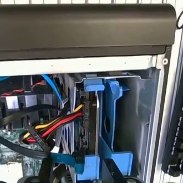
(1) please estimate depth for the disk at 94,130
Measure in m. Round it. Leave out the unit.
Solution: 0.21
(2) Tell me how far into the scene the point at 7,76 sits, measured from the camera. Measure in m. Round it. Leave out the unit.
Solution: 0.17
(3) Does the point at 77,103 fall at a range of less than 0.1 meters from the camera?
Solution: no
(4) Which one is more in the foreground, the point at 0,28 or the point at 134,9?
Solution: point at 0,28
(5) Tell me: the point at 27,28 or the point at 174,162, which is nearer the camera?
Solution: point at 27,28
